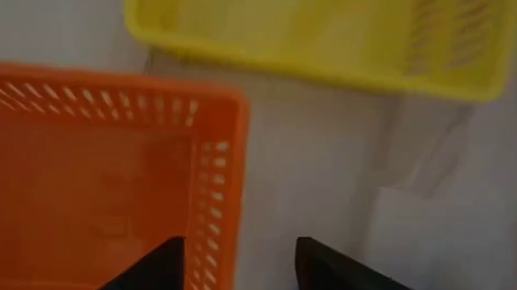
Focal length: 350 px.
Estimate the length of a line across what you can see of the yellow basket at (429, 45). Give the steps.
True span: about 14.3 cm
Opposite edges: (165, 48), (516, 48)
Span in the image = 516 - 165 = 351 px
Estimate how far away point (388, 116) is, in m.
0.20
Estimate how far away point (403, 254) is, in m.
0.21
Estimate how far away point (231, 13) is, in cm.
18.1
